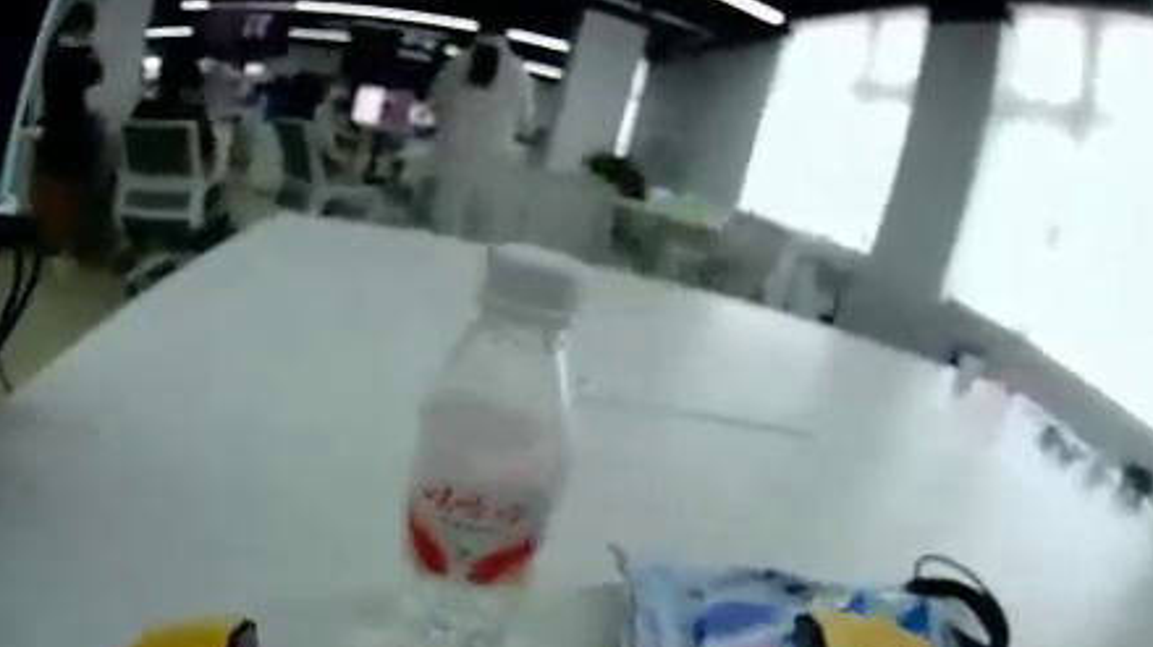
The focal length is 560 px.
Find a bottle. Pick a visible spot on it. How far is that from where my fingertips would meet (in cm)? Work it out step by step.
Where the fingertips would meet: pixel (500, 601), depth ≈ 12.4 cm
Bottle: pixel (493, 451), depth ≈ 17.1 cm
Ahead = object depth − fingertip depth = 17.1 − 12.4 = 4.7 cm
Right of the fingertips ≈ -0.3 cm
Down from the fingertips ≈ -3.0 cm
Total distance = √(ahead² + right² + down²) = √(4.7² + (-0.3)² + (-3.0)²) = 5.6 cm
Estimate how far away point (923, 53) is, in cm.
217.8
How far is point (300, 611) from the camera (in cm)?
23.1
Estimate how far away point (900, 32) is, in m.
2.34
